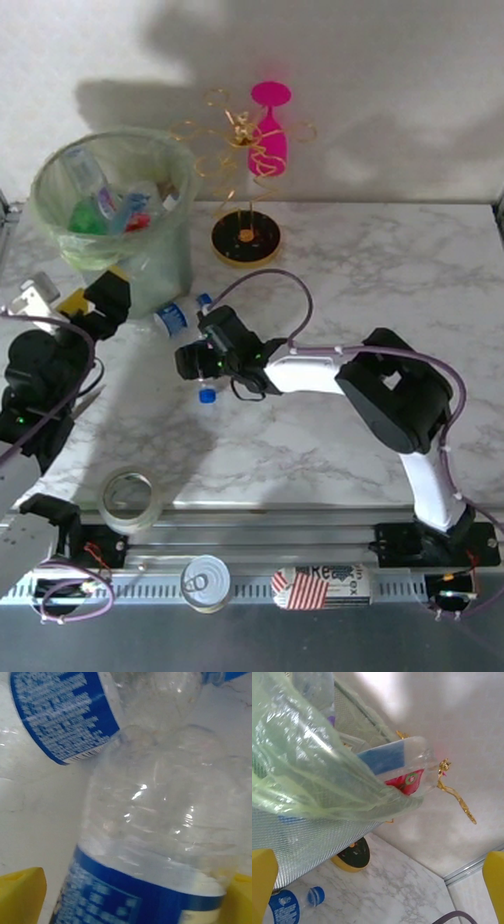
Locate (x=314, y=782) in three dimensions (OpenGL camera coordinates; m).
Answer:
(-0.046, 0.011, -0.150)

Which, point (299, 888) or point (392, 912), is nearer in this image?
point (299, 888)

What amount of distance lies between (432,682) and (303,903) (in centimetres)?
50.4

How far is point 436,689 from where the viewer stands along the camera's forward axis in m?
0.459

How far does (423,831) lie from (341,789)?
0.634 metres

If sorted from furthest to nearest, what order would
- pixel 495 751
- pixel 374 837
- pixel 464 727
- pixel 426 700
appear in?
1. pixel 374 837
2. pixel 495 751
3. pixel 464 727
4. pixel 426 700

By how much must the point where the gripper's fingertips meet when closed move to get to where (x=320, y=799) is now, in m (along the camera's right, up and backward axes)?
(-0.046, 0.028, -0.065)

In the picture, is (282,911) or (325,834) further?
(282,911)

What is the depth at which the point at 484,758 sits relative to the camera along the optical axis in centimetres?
58.1

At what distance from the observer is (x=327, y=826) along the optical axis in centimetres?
20.0

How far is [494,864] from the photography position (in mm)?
86

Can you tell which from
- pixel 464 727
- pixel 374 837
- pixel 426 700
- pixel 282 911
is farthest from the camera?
pixel 374 837

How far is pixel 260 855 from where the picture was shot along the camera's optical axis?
8.4 cm

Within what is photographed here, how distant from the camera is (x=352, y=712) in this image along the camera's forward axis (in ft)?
1.175

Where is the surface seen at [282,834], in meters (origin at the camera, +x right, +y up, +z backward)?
(-0.093, -0.036, -0.200)

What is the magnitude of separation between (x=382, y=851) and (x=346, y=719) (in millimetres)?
453

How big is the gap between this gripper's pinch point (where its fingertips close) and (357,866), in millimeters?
435

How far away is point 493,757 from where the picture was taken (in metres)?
0.581

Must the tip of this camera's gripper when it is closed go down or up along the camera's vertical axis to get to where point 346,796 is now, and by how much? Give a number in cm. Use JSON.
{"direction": "up", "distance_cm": 3.0}

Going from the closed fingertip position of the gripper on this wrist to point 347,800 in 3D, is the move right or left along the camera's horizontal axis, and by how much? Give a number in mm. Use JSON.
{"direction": "left", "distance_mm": 25}

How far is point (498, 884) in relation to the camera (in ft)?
0.275

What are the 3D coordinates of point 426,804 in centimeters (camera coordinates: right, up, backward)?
(15.7, -2.0, -66.6)

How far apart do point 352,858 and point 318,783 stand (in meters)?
0.393

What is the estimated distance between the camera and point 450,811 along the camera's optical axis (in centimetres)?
69.7

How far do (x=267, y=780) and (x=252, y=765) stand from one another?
0.016m

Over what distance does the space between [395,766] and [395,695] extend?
0.335m

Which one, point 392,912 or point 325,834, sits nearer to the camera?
point 325,834
